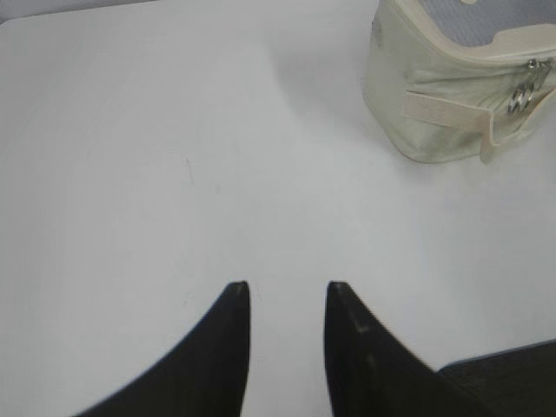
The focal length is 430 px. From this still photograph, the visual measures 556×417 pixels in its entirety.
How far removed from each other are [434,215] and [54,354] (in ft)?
1.150

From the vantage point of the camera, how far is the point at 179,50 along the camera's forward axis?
0.559 meters

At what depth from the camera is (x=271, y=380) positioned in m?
0.327

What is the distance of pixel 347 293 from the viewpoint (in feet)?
0.349

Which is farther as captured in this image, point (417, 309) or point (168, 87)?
point (168, 87)

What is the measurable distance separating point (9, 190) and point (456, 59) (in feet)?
1.414

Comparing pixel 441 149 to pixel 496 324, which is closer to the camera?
pixel 496 324

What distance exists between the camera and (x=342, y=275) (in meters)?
0.375

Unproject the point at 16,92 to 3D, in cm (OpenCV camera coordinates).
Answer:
(-31.4, -12.2, 51.8)

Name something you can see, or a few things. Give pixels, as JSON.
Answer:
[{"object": "zipper pulls", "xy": [523, 95]}, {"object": "bag", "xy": [452, 96]}]

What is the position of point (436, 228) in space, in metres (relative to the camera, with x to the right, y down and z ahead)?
(0.148, 0.031, 0.401)

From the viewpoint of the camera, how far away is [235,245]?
0.394 metres

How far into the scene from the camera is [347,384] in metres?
0.089

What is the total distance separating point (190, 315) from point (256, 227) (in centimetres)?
10.0

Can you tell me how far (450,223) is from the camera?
403 mm

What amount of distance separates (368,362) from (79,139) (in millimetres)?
468

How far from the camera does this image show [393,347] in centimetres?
8.4

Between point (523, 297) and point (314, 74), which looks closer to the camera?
point (523, 297)
